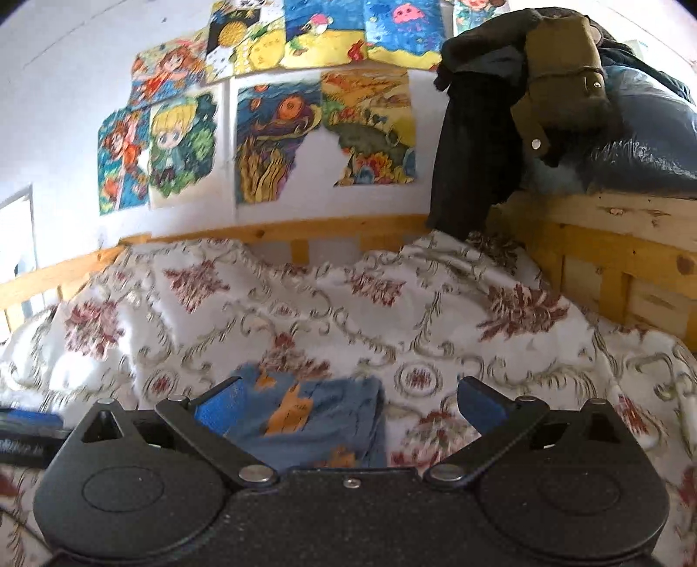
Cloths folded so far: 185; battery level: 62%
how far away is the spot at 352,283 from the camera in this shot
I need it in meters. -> 0.601
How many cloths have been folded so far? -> So far, 185 cloths have been folded.
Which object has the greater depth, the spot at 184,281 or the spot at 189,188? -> spot at 189,188
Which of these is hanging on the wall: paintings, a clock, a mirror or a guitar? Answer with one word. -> Paintings
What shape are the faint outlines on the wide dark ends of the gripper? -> Round, like ovals
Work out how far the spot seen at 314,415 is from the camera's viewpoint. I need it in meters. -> 0.329
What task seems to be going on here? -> The gripper seems to be about to pick up or fold the blue cloth on the bed.
